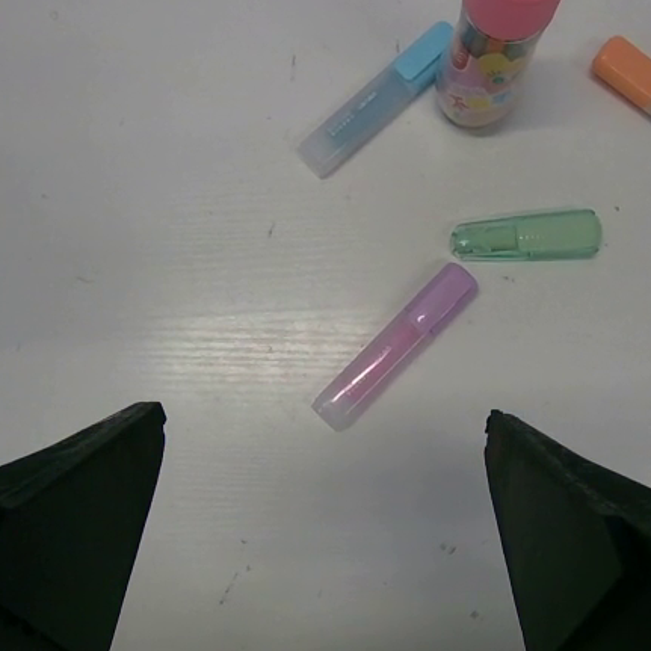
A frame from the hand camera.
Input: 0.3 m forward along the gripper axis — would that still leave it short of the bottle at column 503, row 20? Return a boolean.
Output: false
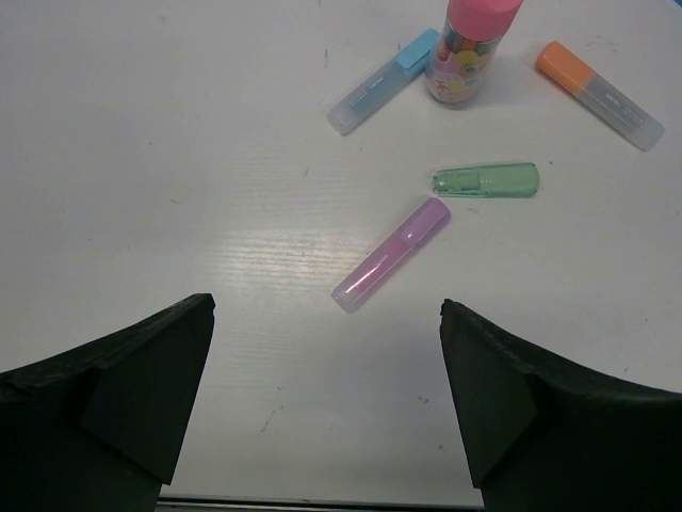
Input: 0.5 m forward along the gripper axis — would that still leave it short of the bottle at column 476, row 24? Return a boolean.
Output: false
